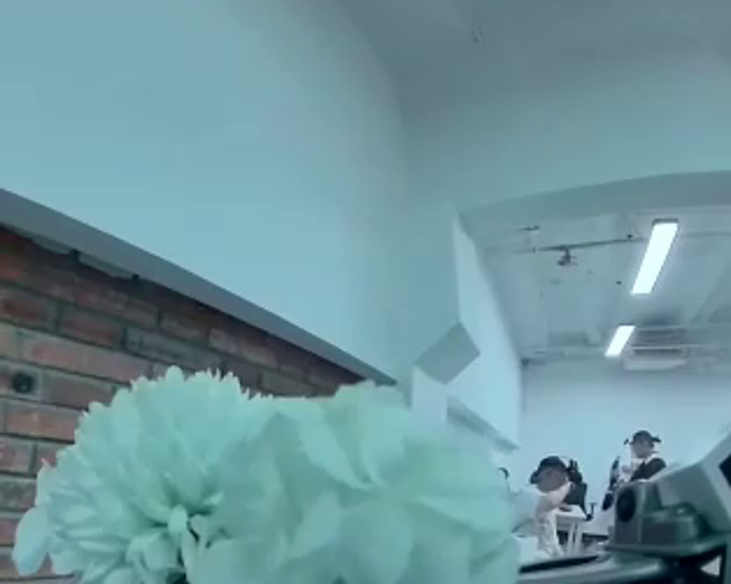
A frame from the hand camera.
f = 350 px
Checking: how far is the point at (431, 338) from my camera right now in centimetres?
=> 125.3 cm
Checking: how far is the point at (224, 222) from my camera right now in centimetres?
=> 65.1 cm
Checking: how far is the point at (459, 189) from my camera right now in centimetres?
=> 158.3 cm
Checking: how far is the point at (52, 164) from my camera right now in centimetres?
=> 37.4 cm
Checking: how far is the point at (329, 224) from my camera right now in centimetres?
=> 100.6 cm
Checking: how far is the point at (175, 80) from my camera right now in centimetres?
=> 61.4 cm
